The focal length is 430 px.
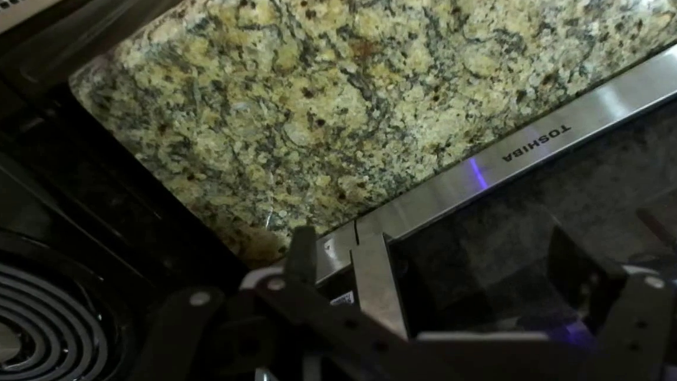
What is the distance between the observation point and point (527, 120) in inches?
14.09

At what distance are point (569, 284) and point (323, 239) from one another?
248mm

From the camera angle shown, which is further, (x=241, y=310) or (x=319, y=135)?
(x=319, y=135)

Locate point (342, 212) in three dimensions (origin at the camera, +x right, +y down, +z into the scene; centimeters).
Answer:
(0.3, 2.1, 39.6)

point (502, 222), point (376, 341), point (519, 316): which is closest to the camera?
point (376, 341)

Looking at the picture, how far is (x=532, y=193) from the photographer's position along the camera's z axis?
0.952ft

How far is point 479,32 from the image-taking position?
12.30 inches

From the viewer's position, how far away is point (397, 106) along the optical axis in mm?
341

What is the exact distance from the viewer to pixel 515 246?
26.9 centimetres

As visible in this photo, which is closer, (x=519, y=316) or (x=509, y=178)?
(x=519, y=316)

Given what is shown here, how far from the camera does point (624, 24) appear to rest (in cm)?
31.8

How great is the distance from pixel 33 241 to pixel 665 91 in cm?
43.8

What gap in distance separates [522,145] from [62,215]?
1.066ft

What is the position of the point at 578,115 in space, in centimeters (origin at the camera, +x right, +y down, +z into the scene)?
(17.2, -5.4, 30.5)

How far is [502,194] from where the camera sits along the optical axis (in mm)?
302

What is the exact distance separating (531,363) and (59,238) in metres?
0.323

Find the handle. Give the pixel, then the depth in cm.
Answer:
(377,280), 25.7 cm

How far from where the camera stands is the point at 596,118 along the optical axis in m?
0.295
